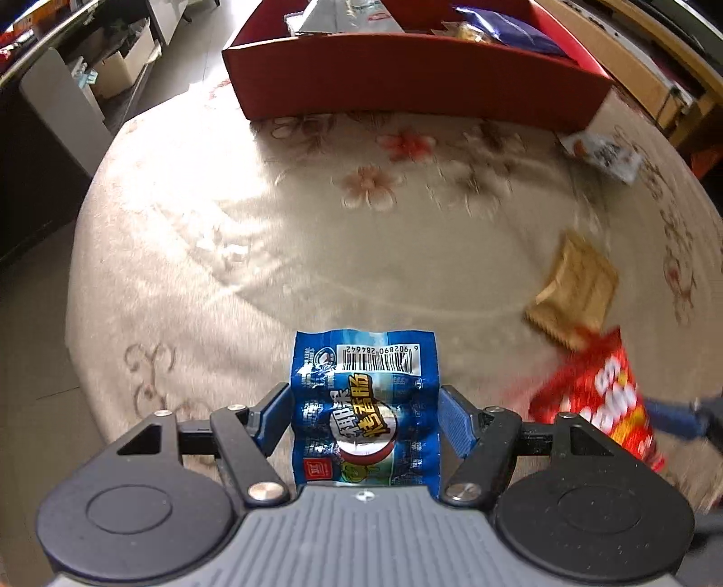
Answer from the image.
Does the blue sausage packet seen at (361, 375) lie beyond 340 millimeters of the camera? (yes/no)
no
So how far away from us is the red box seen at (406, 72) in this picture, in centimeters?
It's 17.5 centimeters away.
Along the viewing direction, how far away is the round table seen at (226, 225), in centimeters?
Maybe 18.3 centimeters.
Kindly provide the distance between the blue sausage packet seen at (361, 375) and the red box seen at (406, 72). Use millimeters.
About 187 millimeters, straight-line.
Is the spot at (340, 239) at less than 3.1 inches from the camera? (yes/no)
no
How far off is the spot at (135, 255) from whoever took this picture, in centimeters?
Close to 18.0 centimeters.
